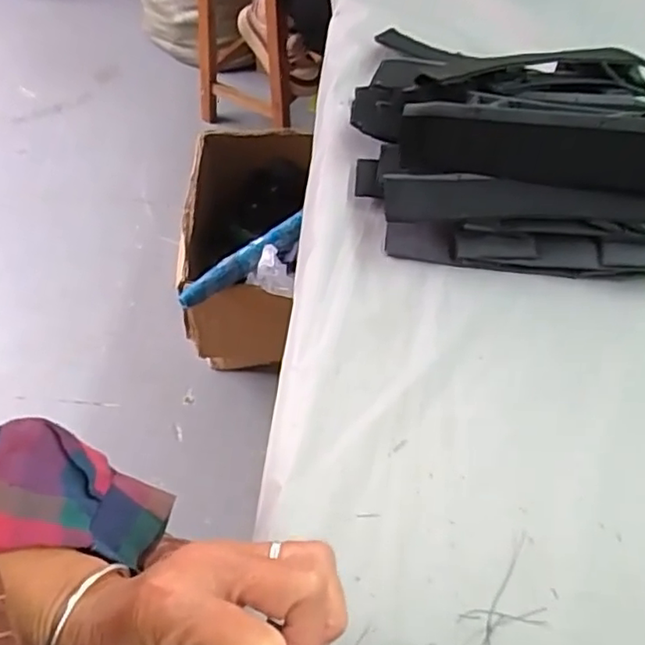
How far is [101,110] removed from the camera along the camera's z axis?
5.738ft

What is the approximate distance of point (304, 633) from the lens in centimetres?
21.6

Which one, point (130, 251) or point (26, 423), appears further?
point (130, 251)

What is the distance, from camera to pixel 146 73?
1.774m

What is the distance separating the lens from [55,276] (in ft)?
4.571

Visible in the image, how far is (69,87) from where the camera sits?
1807 mm

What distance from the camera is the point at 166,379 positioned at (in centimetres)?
125.0

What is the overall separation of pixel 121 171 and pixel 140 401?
25.71 inches

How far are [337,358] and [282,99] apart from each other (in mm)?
1342

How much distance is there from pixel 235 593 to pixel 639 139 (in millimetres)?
384

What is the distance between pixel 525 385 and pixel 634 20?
0.512 meters

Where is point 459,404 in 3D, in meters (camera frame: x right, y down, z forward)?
(0.085, 0.051, 0.380)

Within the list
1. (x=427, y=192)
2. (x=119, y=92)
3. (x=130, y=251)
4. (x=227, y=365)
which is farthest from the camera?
(x=119, y=92)

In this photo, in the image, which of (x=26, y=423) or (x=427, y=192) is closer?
(x=26, y=423)

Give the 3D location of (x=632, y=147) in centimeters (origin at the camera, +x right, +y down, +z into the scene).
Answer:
(20.8, -11.7, 42.3)

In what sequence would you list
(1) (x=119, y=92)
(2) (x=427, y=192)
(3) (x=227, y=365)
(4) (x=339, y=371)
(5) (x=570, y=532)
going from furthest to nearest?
(1) (x=119, y=92) > (3) (x=227, y=365) > (2) (x=427, y=192) > (4) (x=339, y=371) > (5) (x=570, y=532)

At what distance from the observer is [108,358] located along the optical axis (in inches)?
50.57

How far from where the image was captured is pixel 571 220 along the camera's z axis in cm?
42.5

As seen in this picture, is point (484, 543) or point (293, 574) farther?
point (484, 543)

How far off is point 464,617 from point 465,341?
0.168 metres

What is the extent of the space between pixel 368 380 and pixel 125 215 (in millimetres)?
1244

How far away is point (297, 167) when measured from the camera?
4.316ft

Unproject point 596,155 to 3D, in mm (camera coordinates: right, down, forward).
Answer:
(187, -114, 429)
